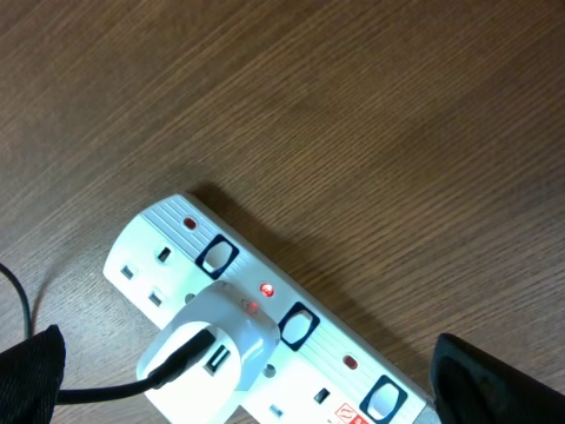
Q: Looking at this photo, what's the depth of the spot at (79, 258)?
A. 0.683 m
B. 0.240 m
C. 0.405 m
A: B.
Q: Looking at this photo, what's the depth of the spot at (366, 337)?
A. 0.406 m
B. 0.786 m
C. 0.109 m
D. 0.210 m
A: D.
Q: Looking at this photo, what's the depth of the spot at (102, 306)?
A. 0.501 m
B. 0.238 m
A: B.
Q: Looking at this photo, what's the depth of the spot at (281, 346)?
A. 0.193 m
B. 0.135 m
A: A.
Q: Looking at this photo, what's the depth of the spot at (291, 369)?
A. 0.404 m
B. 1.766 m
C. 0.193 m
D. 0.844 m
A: C.
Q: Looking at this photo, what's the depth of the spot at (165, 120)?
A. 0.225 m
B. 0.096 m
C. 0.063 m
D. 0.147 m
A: A.
